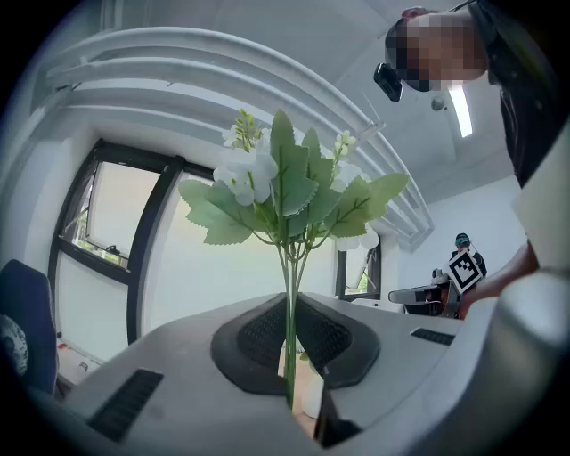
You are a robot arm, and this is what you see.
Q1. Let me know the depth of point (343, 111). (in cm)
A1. 60 cm

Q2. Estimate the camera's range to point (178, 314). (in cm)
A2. 64 cm

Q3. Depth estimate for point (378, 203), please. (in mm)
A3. 97 mm

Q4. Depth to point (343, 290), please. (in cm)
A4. 121 cm

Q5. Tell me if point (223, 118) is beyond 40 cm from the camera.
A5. yes

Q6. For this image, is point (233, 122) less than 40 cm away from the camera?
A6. no

